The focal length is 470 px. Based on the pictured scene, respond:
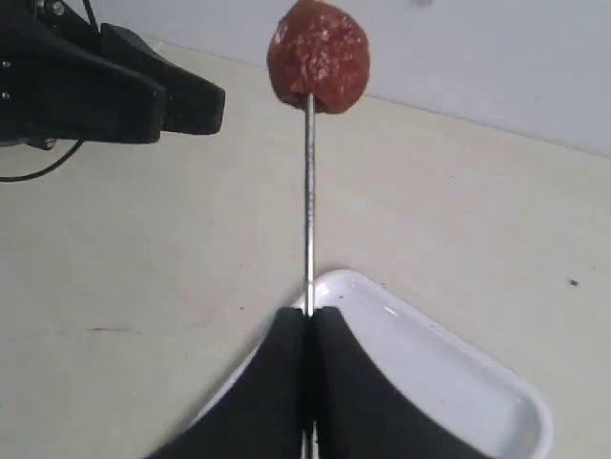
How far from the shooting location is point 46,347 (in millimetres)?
463

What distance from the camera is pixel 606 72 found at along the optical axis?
299 millimetres

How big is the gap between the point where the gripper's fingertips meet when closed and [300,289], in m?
0.274

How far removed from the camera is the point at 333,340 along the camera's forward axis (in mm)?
96

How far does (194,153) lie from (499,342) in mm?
385

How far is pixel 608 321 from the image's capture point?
295 millimetres

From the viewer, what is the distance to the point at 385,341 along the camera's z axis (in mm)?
338

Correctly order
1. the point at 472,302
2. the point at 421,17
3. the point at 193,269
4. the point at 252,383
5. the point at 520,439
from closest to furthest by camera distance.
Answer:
the point at 252,383 → the point at 520,439 → the point at 472,302 → the point at 421,17 → the point at 193,269

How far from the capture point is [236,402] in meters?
0.075

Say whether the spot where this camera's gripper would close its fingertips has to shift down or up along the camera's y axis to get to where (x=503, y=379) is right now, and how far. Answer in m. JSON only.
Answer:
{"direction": "down", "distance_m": 0.071}

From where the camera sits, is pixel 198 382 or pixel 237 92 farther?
pixel 237 92

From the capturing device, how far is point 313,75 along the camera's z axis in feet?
0.346

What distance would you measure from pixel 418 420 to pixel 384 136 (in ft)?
1.326

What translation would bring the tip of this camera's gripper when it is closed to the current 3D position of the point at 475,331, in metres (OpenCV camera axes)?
(0.115, 0.049, 0.201)

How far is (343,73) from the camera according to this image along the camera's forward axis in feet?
0.351

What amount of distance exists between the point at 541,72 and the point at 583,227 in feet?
0.369

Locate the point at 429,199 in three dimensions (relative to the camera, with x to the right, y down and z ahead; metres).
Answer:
(0.105, -0.009, 0.395)

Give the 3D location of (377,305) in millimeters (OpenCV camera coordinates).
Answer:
(55, 72, 355)

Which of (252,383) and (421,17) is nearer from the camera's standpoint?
(252,383)

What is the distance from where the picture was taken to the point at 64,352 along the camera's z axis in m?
0.450

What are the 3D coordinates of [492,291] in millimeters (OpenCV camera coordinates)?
(132, 57, 333)

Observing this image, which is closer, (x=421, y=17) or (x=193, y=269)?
(x=421, y=17)

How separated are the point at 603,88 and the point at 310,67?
286 mm

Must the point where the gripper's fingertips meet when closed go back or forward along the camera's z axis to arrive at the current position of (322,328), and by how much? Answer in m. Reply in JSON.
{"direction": "back", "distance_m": 0.018}

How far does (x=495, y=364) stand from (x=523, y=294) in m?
0.056

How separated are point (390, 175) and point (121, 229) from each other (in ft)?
0.990

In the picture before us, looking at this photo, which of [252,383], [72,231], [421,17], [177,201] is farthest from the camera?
[72,231]
